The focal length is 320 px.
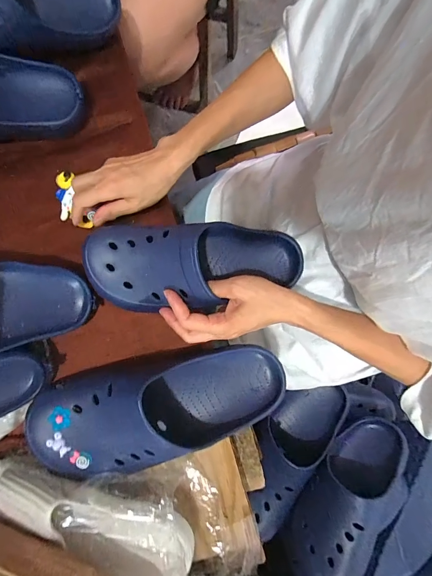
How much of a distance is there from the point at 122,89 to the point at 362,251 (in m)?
0.393

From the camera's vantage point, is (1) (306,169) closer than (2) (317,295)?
No

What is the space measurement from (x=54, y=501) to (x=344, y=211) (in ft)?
1.367

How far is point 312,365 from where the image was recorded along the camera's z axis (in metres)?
0.508

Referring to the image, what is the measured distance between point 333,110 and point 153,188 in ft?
0.723

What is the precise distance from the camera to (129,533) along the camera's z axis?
302 millimetres

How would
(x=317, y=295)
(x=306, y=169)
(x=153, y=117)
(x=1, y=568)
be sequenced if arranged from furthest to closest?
(x=153, y=117), (x=306, y=169), (x=317, y=295), (x=1, y=568)

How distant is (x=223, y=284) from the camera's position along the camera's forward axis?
342 millimetres

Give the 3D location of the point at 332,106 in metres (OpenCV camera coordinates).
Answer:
(0.122, -0.205, 0.384)

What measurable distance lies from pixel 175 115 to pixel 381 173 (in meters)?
1.022

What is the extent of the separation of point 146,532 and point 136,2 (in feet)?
2.393

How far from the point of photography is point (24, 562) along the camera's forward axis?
273 millimetres

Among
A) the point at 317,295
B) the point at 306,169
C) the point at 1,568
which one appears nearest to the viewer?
the point at 1,568

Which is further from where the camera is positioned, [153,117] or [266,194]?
[153,117]

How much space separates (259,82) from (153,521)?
0.493 meters

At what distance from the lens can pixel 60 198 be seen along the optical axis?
1.326 feet

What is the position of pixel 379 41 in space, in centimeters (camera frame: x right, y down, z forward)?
(12.8, -20.3, 28.7)

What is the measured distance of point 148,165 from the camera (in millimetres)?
361

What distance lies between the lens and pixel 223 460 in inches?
16.46

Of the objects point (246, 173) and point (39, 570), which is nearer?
point (39, 570)

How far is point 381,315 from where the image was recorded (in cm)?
33.0

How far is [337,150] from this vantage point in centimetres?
35.1

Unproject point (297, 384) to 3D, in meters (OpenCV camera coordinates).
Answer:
(0.128, 0.165, 0.585)
